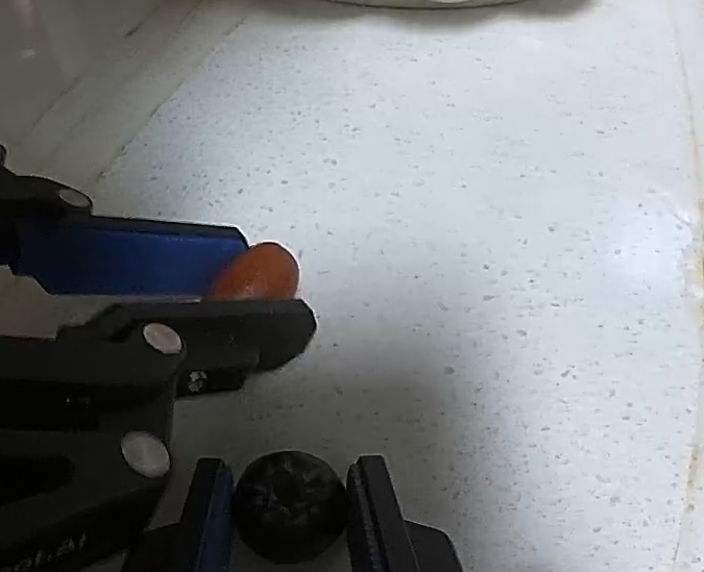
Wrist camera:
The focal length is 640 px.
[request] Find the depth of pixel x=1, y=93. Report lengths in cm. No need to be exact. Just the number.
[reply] 24
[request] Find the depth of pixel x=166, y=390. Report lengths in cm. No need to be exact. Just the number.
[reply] 10
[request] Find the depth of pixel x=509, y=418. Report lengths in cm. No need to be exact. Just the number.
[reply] 14
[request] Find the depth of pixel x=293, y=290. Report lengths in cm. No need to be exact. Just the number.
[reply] 15
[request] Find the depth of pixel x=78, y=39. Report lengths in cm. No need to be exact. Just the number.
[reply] 27
